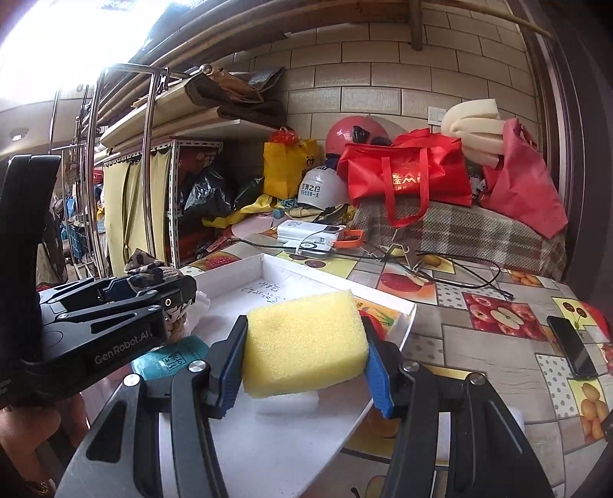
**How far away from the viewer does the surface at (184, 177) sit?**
911 millimeters

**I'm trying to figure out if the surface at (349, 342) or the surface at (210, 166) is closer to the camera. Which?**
the surface at (349, 342)

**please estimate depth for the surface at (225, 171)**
962 millimeters

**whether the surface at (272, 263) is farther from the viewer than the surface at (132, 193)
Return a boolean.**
false

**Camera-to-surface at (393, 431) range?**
140 millimeters

